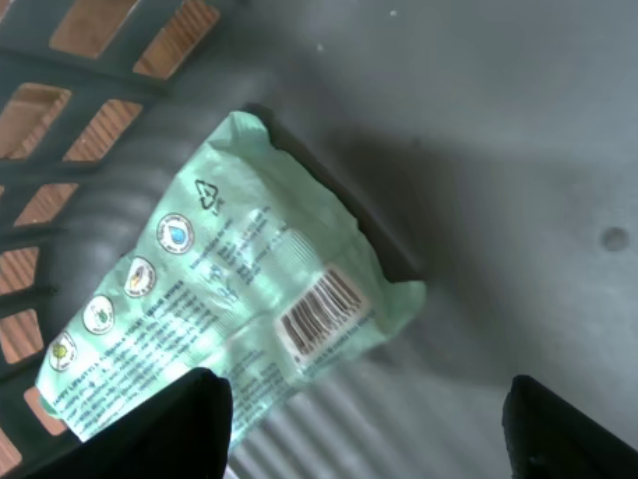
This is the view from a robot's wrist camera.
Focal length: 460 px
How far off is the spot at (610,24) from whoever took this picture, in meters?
Around 0.108 meters.

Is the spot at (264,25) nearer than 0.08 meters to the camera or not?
No.

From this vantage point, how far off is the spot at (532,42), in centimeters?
Depth: 11.6 centimeters.

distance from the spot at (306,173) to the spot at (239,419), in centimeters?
Roughly 7.9 centimeters in a straight line.

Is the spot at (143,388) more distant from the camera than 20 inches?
No.

